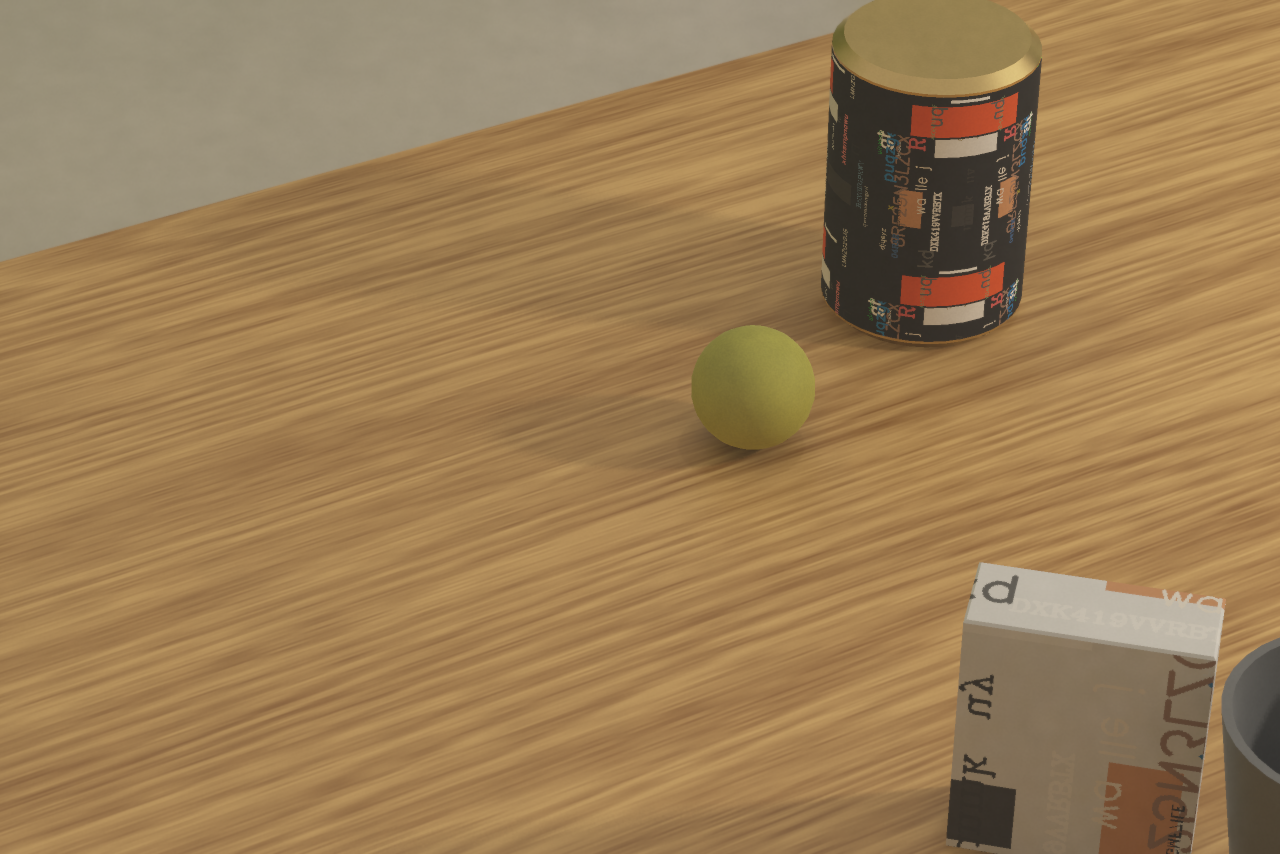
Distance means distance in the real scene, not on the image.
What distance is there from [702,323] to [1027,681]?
1.018 feet

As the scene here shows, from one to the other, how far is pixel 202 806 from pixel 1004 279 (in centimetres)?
37.2

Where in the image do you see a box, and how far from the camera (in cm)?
(1081, 715), 95.0 cm

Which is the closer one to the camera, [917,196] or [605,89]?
[917,196]

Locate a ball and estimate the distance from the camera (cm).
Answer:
[753,387], 113.0 cm

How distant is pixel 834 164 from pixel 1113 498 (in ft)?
0.524

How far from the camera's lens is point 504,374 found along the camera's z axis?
1.196m

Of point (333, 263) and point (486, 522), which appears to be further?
point (333, 263)

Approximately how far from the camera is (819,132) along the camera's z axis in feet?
4.405

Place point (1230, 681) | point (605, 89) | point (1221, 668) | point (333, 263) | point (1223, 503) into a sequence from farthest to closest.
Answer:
point (605, 89) → point (333, 263) → point (1223, 503) → point (1221, 668) → point (1230, 681)

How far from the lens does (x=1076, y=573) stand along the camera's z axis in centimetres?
110.1

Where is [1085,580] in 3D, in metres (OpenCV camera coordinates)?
(0.127, 0.044, 0.958)

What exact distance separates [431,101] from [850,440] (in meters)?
1.822

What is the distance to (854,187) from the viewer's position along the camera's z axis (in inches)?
46.67

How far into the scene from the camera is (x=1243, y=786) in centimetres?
90.6

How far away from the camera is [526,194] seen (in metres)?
1.300

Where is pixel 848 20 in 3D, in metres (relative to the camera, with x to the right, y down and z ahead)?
(0.074, -0.144, 1.186)

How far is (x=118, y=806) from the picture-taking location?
100.2 centimetres

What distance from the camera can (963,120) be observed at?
3.792 ft
